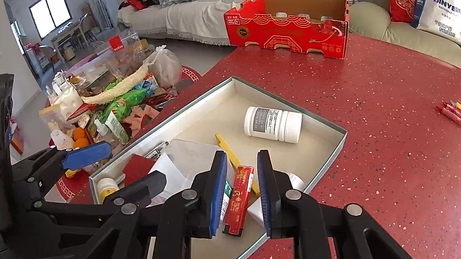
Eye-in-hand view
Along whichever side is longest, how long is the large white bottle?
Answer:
7.1 centimeters
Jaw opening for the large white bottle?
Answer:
3.8 centimeters
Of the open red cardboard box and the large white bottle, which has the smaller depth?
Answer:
the large white bottle
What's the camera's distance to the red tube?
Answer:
18.6 centimeters
